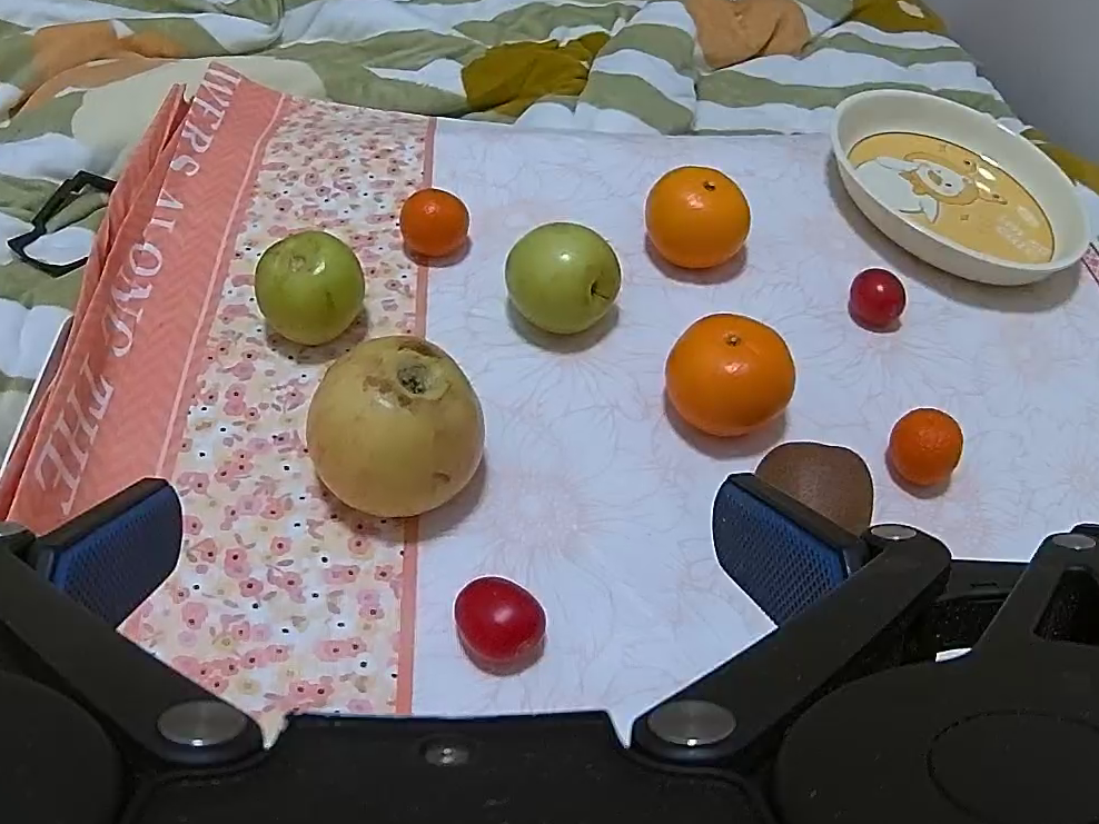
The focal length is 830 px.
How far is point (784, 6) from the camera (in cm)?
106.2
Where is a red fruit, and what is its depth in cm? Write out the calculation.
Location: (500, 622)
Edge pixels: (461, 644), (533, 596)
Size in the image = sqrt((533 - 461)^2 + (644 - 596)^2) = 87 px
Physical size ≈ 3.1 cm
Distance from the camera = focal length * physical size / size in the image = 830 * 3.1 / 87 = 29.6 cm
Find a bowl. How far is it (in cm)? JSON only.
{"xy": [944, 180], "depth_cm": 50.6}
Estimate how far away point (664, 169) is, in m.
0.515
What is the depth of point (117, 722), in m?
0.060
